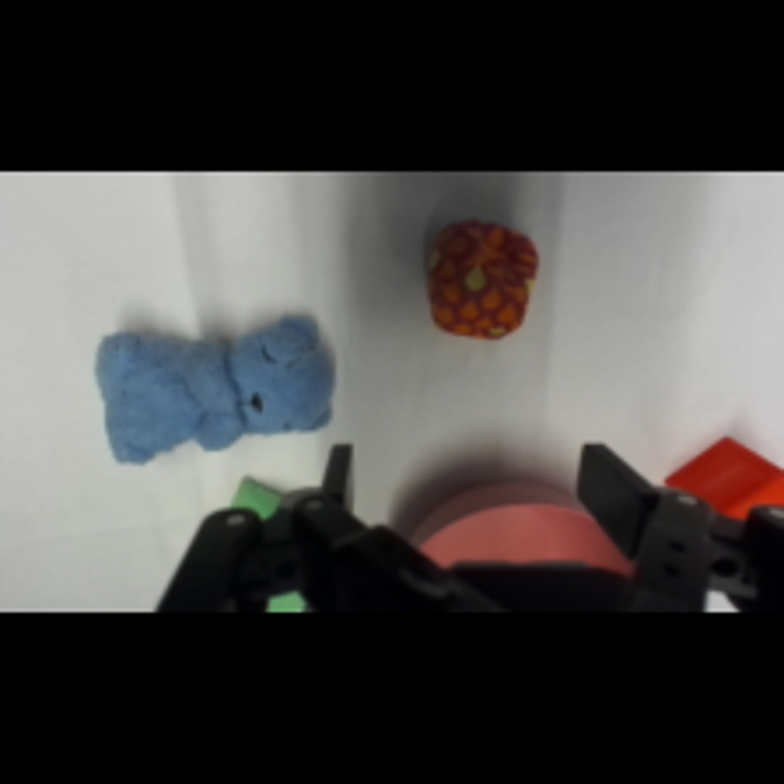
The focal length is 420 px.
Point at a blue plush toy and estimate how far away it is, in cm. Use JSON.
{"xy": [159, 393], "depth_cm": 25.5}
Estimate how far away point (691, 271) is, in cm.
27.9
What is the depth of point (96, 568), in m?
0.358
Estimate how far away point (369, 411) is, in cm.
31.1
